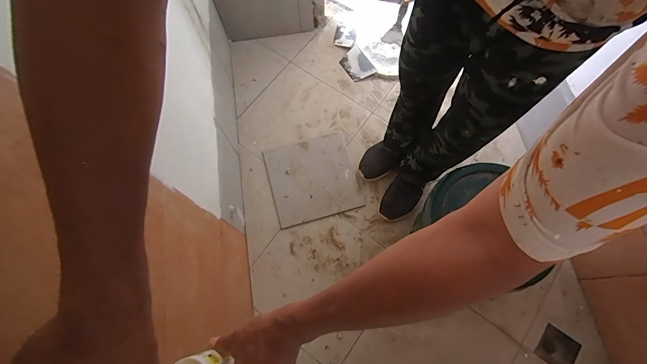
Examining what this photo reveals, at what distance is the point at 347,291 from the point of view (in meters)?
0.34

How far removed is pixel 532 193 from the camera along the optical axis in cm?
21.5

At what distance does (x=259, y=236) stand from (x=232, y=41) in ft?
2.98

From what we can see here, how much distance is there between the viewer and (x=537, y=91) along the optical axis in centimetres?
58.0

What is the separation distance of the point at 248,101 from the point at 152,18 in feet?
3.90

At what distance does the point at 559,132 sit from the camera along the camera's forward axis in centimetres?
20.4

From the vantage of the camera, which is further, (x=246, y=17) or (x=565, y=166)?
(x=246, y=17)

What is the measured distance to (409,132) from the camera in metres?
1.09

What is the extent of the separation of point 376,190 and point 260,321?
864mm

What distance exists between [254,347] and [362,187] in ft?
2.87

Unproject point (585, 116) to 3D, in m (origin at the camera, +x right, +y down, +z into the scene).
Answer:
(0.153, -0.038, 0.188)

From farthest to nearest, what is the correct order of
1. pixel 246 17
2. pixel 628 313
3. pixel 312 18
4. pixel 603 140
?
pixel 312 18 > pixel 246 17 > pixel 628 313 > pixel 603 140

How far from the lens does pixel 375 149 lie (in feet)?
3.94

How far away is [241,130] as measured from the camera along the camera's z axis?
4.263 feet

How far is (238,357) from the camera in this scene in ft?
1.25

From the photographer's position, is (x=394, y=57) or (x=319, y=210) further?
(x=394, y=57)

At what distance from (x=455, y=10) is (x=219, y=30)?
104.4cm

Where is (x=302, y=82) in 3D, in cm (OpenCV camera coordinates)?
(-9.1, -43.4, 140.4)

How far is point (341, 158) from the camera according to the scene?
1246 millimetres

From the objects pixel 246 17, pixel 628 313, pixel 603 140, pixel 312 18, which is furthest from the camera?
pixel 312 18

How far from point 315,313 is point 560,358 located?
1136 millimetres

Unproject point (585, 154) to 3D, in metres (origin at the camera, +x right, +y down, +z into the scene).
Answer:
(0.150, -0.016, 0.185)
